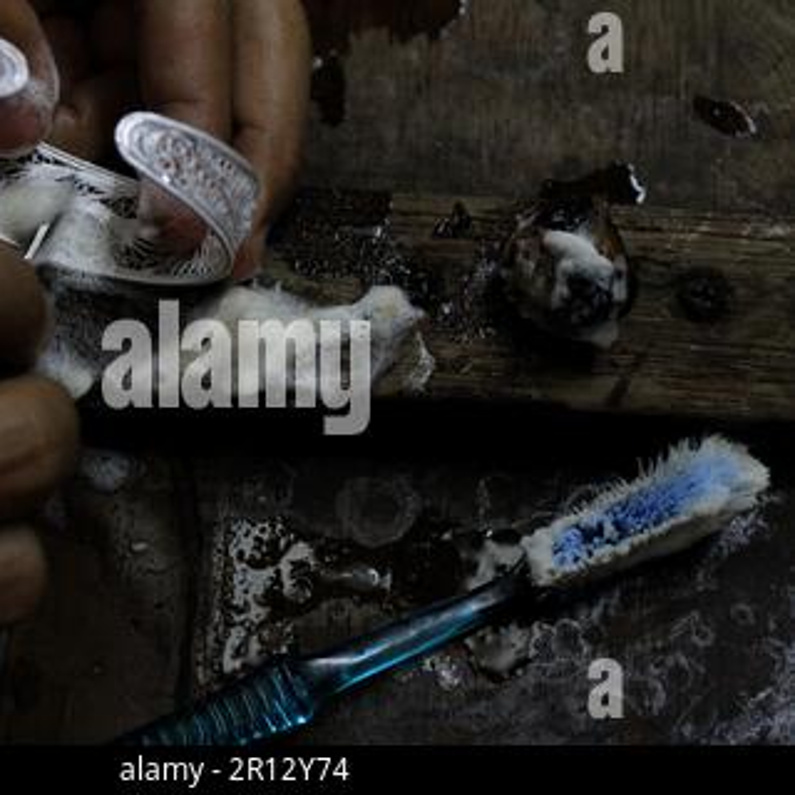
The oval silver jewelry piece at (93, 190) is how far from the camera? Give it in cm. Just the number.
28.1
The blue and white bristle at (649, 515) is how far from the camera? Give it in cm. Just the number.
26.7
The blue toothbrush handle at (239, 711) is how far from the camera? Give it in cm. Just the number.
25.9
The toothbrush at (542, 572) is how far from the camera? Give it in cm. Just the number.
26.6
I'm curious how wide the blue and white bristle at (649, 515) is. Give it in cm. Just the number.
1.2
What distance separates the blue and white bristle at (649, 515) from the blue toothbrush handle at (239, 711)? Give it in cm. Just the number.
6.5
